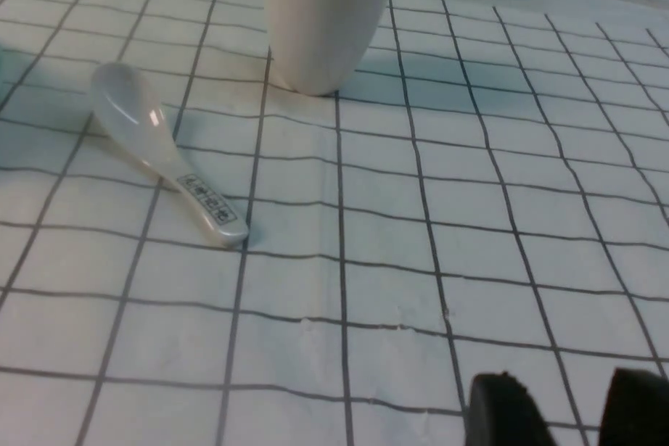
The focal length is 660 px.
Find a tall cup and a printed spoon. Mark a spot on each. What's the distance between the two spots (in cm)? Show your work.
Tall cup: pixel (321, 30), depth ≈ 37.9 cm
Printed spoon: pixel (158, 146), depth ≈ 34.5 cm
Offset in the image plane ≈ 11.2 cm
Depth offset = 37.9 - 34.5 = 3.4 cm
Total distance = sqrt(offset in the image plane^2 + depth offset^2) = sqrt(11.2^2 + 3.4^2) = 11.7 cm
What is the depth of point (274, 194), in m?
0.342
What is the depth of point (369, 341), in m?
0.277
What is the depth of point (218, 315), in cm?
27.7
